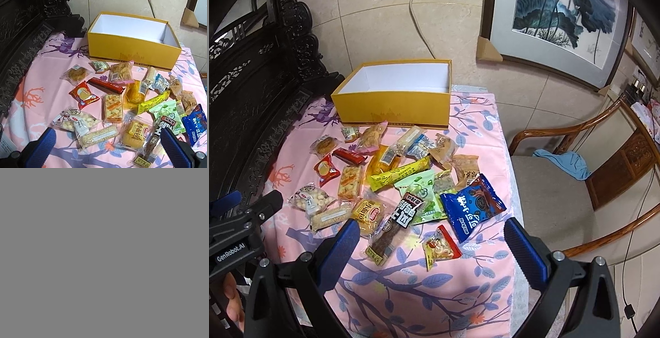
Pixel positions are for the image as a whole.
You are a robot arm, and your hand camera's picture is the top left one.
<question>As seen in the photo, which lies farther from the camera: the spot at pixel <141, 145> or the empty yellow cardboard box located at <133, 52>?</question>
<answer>The empty yellow cardboard box located at <133, 52>, by depth.</answer>
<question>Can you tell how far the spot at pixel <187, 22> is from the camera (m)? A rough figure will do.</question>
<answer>Close to 0.47 m.</answer>
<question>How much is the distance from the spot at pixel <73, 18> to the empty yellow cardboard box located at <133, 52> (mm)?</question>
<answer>318 mm or so.</answer>
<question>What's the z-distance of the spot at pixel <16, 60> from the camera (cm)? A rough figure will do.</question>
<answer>Its depth is about 36 cm.</answer>
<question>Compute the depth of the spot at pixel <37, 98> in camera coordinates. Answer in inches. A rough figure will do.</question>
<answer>It's about 15 in away.</answer>
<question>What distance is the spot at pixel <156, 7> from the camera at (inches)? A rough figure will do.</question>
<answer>It's about 20 in away.</answer>
